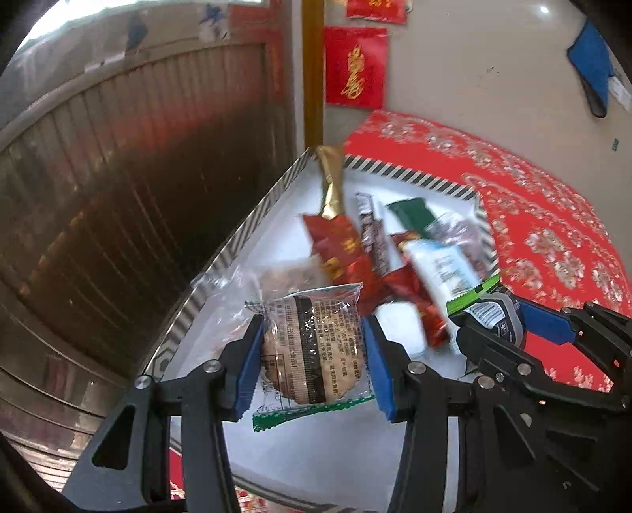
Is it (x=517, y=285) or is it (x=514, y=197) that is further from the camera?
(x=514, y=197)

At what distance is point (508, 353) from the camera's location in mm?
78

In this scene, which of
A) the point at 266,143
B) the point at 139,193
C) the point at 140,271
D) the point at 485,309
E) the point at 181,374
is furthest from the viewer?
the point at 266,143

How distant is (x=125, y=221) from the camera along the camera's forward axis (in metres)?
0.258

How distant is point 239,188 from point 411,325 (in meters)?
0.463

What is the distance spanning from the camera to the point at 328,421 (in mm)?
132

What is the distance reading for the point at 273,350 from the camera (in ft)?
0.324

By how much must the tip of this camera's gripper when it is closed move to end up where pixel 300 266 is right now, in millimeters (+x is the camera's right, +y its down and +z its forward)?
(-9, -31, 36)

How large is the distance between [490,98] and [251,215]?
0.701m

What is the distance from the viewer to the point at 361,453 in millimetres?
116

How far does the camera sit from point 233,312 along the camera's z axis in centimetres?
15.0

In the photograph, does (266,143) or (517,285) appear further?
(266,143)

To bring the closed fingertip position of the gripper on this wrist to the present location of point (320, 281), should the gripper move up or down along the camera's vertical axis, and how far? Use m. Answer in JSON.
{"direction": "up", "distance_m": 0.021}

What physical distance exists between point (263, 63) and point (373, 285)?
522 millimetres

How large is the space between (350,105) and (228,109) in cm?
38.9

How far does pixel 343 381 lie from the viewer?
96mm

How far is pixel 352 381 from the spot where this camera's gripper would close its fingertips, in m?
0.043

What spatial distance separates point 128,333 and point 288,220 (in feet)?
1.055

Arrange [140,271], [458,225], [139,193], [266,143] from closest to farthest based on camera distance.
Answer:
[458,225] < [139,193] < [140,271] < [266,143]

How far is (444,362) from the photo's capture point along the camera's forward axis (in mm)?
153

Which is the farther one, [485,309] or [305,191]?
[305,191]

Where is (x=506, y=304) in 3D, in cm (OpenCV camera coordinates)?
(11.2, 2.5, 10.6)

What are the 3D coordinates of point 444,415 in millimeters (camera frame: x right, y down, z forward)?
(38, 44, 51)

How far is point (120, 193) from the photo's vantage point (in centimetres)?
23.6

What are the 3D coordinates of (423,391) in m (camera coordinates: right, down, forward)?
(0.035, 0.041, 0.063)

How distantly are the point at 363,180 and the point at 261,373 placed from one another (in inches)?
10.08

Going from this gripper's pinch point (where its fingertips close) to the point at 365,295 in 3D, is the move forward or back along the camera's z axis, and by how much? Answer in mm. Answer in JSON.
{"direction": "forward", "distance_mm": 24}
